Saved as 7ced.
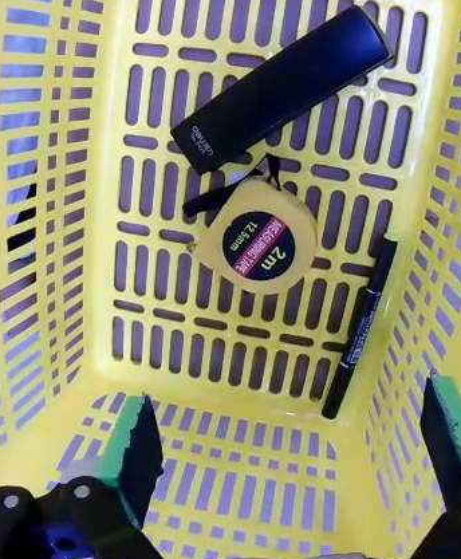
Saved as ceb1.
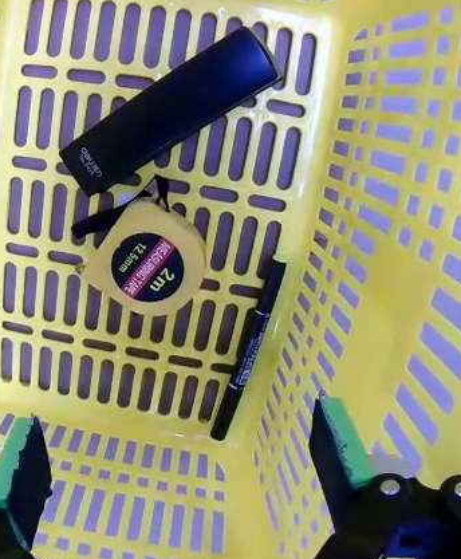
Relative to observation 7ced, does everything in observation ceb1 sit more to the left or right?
Left.
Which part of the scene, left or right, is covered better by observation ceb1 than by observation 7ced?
Right.
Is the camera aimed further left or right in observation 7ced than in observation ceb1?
Left.
